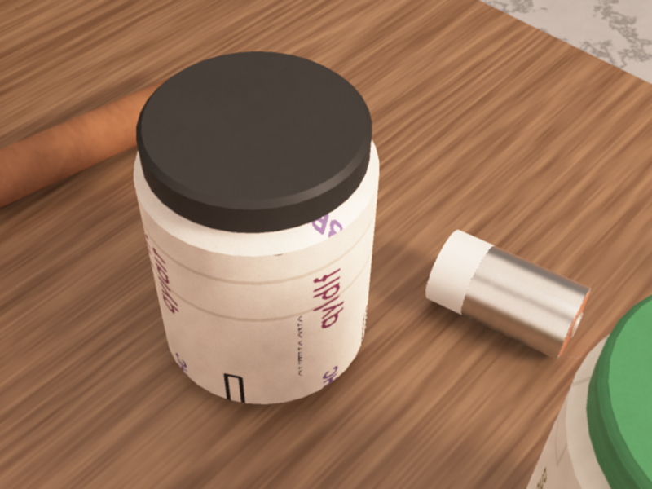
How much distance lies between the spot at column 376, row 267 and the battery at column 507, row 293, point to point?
Approx. 6.9 cm
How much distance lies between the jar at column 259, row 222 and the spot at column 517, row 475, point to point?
Approx. 14.9 cm
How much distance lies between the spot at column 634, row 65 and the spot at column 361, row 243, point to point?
Approx. 188.3 cm
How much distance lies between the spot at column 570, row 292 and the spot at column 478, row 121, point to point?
Approx. 14.7 cm
